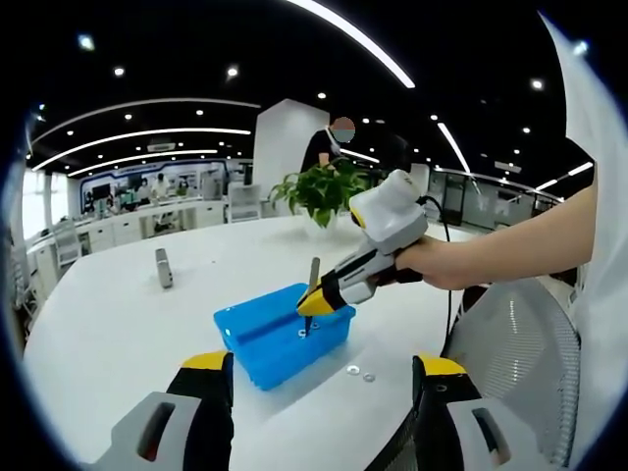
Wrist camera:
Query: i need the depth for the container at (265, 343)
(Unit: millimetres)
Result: approximately 271 millimetres
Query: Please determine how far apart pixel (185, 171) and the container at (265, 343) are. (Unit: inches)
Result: approximately 221.2 inches
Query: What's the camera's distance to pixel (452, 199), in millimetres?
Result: approximately 4550 millimetres
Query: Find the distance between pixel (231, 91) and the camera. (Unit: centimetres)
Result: approximately 235.3 centimetres
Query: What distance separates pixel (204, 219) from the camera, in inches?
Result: approximately 90.9 inches
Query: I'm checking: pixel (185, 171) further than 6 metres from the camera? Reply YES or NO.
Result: NO
